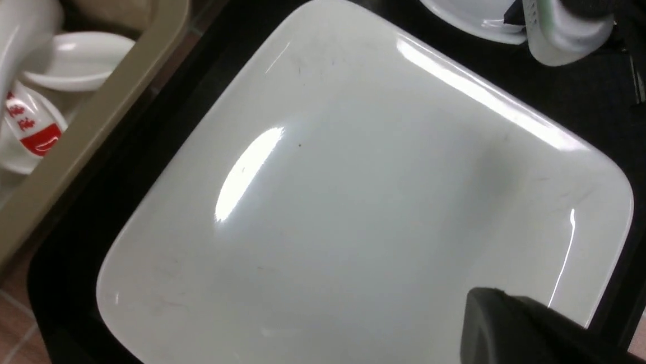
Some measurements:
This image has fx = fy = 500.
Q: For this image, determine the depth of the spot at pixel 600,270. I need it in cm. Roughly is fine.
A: I'd estimate 29 cm.
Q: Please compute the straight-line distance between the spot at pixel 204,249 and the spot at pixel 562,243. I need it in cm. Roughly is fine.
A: I'd say 20 cm.
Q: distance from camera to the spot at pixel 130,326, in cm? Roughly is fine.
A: The depth is 26 cm.
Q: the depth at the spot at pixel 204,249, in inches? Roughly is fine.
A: 11 in from the camera.
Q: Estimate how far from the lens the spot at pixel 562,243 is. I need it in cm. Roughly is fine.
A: I'd estimate 30 cm.
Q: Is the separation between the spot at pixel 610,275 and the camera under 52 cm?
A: Yes
